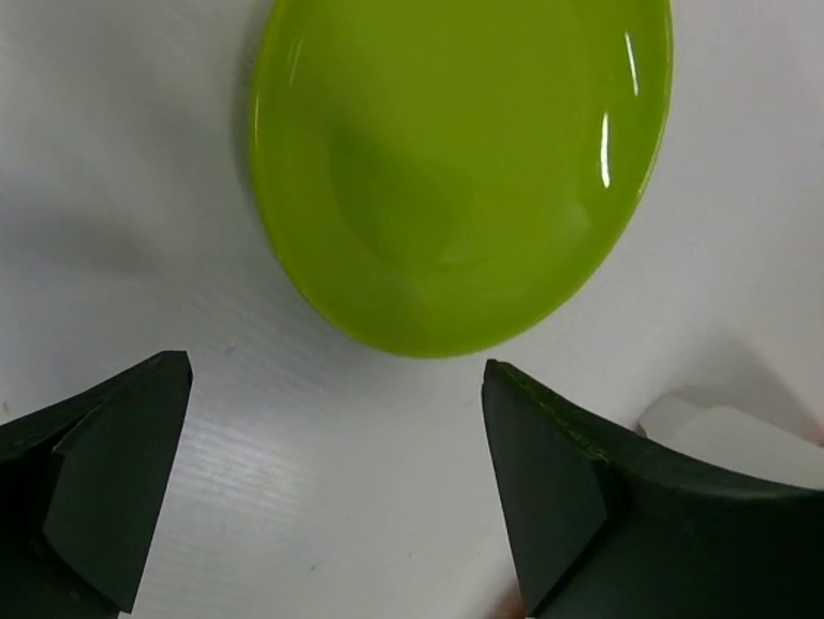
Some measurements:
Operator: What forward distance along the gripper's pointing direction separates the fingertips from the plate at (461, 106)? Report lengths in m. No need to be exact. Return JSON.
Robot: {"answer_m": 0.08}
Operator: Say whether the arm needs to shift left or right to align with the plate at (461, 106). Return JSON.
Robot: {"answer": "right"}
